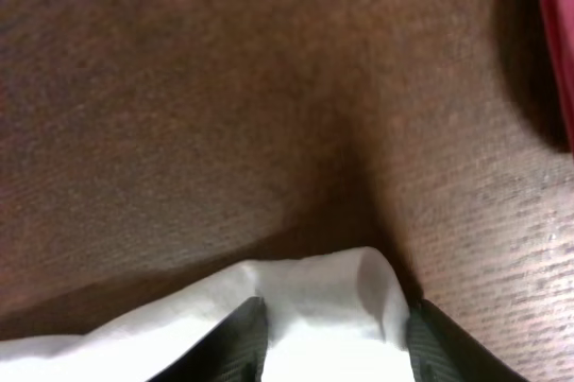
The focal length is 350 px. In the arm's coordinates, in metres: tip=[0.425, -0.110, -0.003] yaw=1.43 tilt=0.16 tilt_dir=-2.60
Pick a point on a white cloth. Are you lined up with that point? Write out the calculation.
White cloth: at (332, 295)
Spot straight below the gripper: (336, 316)
Gap right in the picture ≈ -0.001 m
Gap up in the picture ≈ 0.010 m
Picture right, in the arm's axes = (cos(yaw), sin(yaw)) = (cos(1.43), sin(1.43)) = (0.140, 0.990)
Picture up, in the arm's axes = (-sin(yaw), cos(yaw)) = (-0.990, 0.140)
Move = gap right × picture right + gap up × picture up = -0.001 × (0.140, 0.990) + 0.010 × (-0.990, 0.140) = (-0.010, 0.000) m
Target = tip + move = (0.425, -0.110) + (-0.010, 0.000) = (0.415, -0.110) m
Length of the move = √((-0.010)² + 0.000²) = 0.010 m
Lined up (within 0.02 m)? 0.010 < 0.02, so yes
